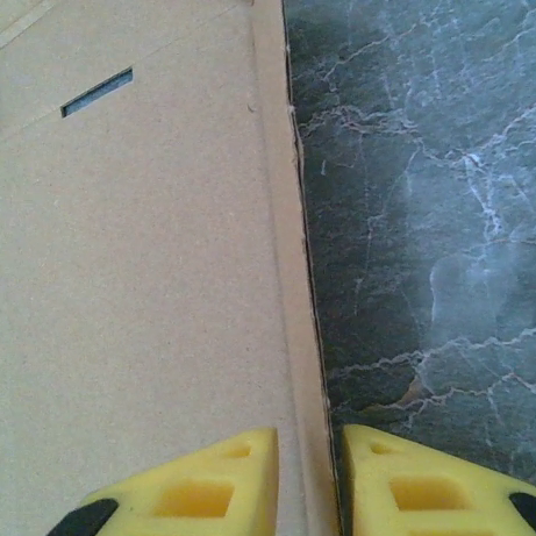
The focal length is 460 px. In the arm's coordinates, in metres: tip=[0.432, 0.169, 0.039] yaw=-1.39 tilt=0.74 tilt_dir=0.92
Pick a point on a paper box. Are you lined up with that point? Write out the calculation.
Paper box: at (106, 302)
Spot straight below the gripper: (342, 429)
Error right in the picture: about -0.088 m
Error up in the picture: about 0.029 m
Picture right, in the arm's axes = (cos(yaw), sin(yaw)) = (cos(-1.39), sin(-1.39)) = (0.180, -0.984)
Picture up, in the arm's axes = (-sin(yaw), cos(yaw)) = (0.984, 0.180)
Move = error right * picture right + error up * picture up = -0.088 * (0.180, -0.984) + 0.029 * (0.984, 0.180) = (0.013, 0.092) m
Target = tip + move = (0.432, 0.169) + (0.013, 0.092) = (0.445, 0.261) m
Length of the move = sqrt(0.013^2 + 0.092^2) = 0.093 m
Lined up (within 0.02 m)? 0.093 >= 0.02, so no
